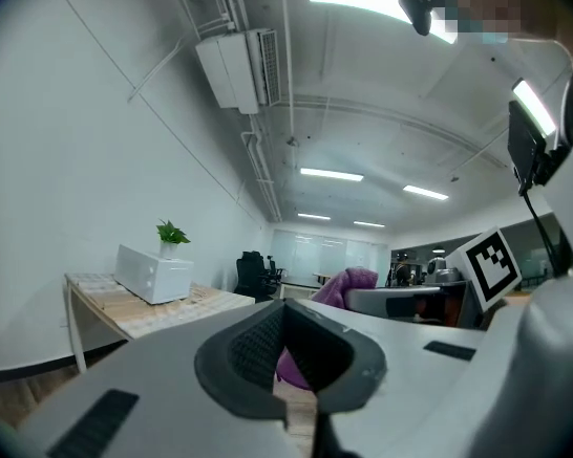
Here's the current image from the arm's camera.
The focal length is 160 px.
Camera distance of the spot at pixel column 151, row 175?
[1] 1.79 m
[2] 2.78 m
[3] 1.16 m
[3] 1.16 m
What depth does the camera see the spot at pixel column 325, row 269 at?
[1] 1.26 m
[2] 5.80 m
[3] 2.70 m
[2] 5.80 m
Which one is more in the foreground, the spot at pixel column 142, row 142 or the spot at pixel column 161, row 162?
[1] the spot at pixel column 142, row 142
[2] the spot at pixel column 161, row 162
[1] the spot at pixel column 142, row 142
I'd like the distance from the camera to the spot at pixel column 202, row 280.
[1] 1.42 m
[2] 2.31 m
[2] 2.31 m
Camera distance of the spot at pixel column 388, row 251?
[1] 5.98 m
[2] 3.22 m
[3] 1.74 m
[1] 5.98 m
